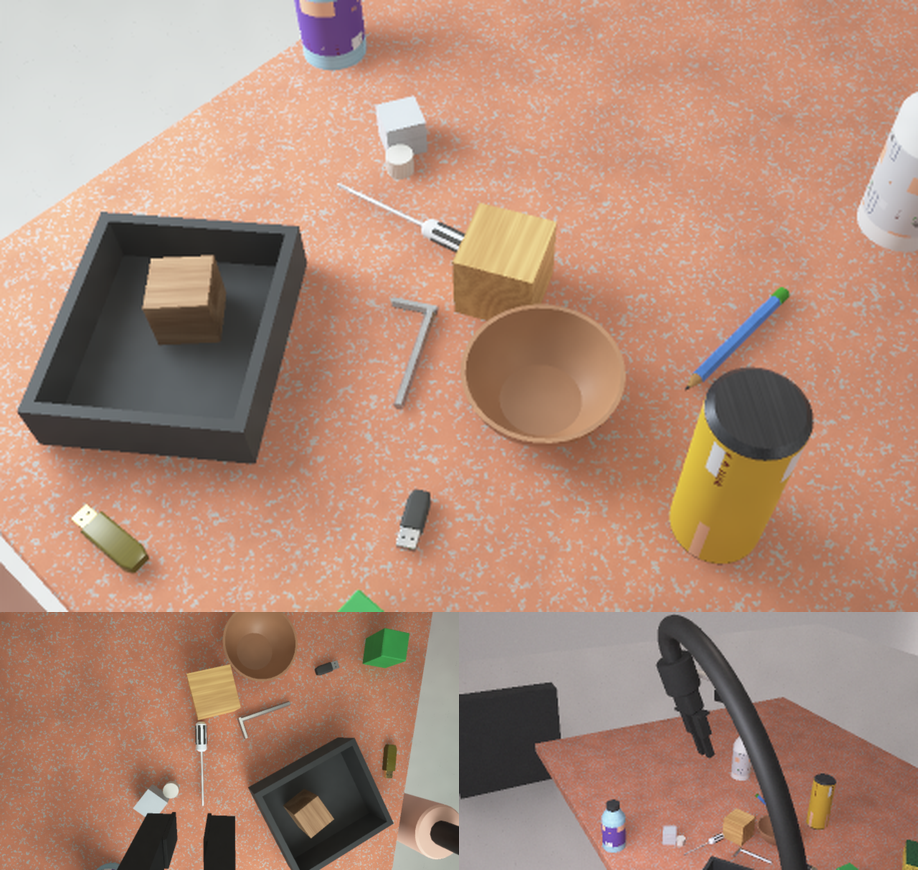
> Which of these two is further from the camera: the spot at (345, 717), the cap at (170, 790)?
spot at (345, 717)
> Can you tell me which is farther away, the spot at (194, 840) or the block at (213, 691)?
spot at (194, 840)
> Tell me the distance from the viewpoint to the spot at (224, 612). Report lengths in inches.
13.5
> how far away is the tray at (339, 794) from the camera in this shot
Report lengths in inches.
14.8
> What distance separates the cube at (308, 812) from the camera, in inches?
12.8
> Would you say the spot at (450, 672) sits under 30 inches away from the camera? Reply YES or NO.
NO
